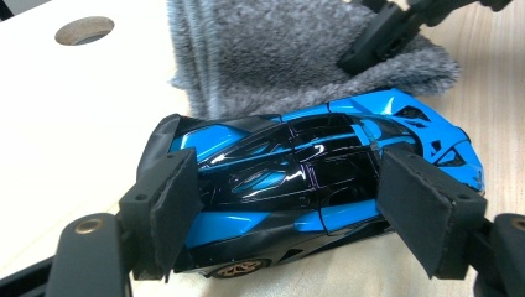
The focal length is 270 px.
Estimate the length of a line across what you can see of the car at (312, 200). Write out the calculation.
Physical size: about 6.3 cm
Opposite edges: (302, 110), (319, 250)
Size in pixels = sqrt((319 - 302)^2 + (250 - 110)^2) = 141 px
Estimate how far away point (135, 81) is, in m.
0.191
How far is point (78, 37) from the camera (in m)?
0.246
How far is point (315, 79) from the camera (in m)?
0.145
